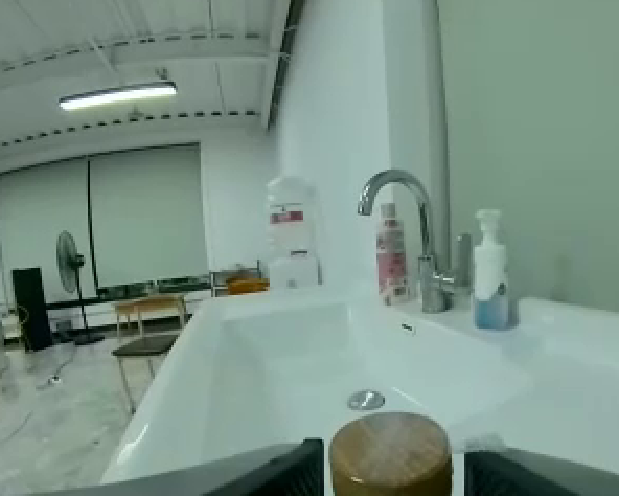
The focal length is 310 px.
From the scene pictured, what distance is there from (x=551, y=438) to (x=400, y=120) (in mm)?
825

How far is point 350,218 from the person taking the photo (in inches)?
47.87

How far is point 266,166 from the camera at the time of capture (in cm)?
469.9

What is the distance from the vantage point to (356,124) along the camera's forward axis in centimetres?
107.3

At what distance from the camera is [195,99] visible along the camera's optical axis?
4091 mm

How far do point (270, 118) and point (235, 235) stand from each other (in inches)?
67.70

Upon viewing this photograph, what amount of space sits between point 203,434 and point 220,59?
3346 millimetres

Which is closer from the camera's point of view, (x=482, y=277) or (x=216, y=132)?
(x=482, y=277)

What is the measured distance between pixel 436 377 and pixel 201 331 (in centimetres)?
41.9

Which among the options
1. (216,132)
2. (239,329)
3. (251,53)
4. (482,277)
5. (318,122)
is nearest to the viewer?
(482,277)

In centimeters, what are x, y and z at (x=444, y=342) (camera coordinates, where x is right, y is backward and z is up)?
(19.5, -42.0, -13.8)

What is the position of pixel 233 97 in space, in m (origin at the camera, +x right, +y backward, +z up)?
(-1.050, -4.129, 1.972)

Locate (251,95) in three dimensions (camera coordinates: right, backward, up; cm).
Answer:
(-79.7, -408.4, 198.1)

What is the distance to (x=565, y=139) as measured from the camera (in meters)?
0.439

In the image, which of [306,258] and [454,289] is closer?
[454,289]

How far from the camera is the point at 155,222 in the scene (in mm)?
4686

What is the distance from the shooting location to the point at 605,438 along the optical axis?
0.139 metres

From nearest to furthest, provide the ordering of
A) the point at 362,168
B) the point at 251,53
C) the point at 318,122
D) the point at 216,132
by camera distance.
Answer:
the point at 362,168 → the point at 318,122 → the point at 251,53 → the point at 216,132

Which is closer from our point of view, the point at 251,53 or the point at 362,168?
the point at 362,168

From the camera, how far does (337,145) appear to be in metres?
1.334

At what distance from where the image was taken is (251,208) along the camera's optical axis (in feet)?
15.396

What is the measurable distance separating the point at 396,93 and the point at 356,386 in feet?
2.486

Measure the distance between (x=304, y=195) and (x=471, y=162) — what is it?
1288 millimetres
